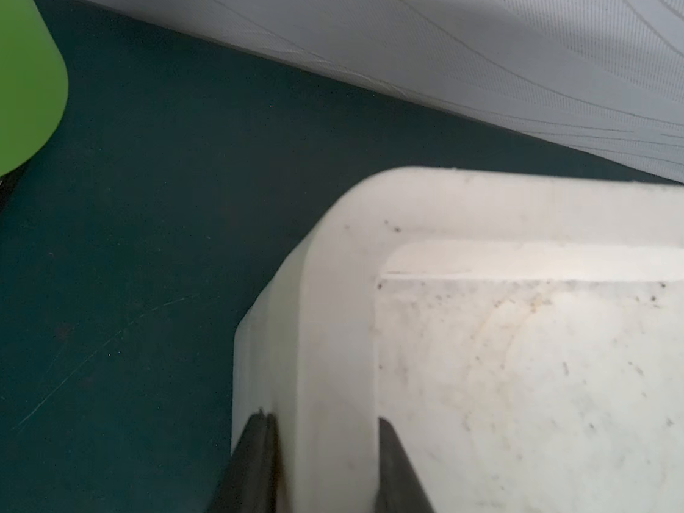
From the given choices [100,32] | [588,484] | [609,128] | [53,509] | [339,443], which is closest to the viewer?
[339,443]

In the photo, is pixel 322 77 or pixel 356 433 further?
pixel 322 77

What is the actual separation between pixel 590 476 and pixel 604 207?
0.236 feet

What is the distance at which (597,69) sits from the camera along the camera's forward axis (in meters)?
0.366

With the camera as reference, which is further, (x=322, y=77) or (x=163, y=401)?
(x=322, y=77)

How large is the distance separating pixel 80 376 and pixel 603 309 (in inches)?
12.59

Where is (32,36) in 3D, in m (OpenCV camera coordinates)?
(-0.115, -0.077, 0.139)

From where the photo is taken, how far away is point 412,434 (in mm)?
114

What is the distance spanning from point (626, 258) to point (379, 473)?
7.9 cm

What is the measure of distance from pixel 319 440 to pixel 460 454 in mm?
58

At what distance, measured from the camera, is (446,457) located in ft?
0.379

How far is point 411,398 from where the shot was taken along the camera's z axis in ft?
0.378

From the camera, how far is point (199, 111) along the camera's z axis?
1.173 feet

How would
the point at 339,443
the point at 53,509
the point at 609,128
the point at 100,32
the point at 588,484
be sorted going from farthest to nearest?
the point at 609,128, the point at 100,32, the point at 53,509, the point at 588,484, the point at 339,443

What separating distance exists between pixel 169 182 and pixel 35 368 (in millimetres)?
158

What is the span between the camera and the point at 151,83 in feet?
1.149

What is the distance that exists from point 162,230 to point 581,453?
1.003 feet

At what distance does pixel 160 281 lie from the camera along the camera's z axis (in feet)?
1.055

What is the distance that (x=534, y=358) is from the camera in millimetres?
126

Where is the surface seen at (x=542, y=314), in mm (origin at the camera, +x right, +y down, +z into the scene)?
(60, 15, 128)

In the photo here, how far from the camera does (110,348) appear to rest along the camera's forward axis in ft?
0.994

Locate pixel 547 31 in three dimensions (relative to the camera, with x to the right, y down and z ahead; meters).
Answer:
(0.172, -0.178, 0.335)

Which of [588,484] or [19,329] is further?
[19,329]
